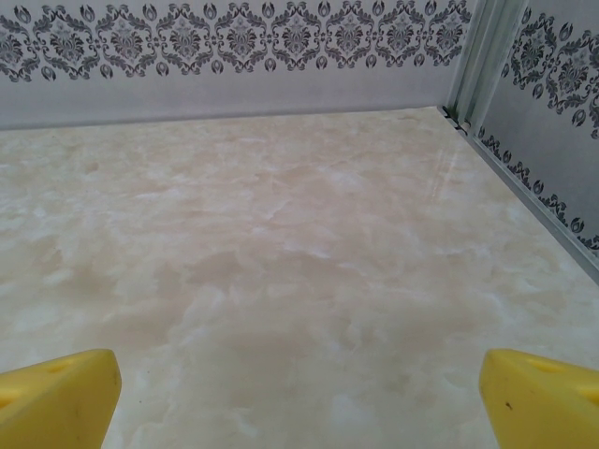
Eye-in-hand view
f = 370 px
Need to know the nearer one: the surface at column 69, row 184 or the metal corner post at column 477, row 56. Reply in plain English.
Pretty sure it's the surface at column 69, row 184.

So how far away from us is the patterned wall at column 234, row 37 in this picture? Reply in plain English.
The patterned wall at column 234, row 37 sits about 386 millimeters away.

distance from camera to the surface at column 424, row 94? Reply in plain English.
About 459 millimeters from the camera.

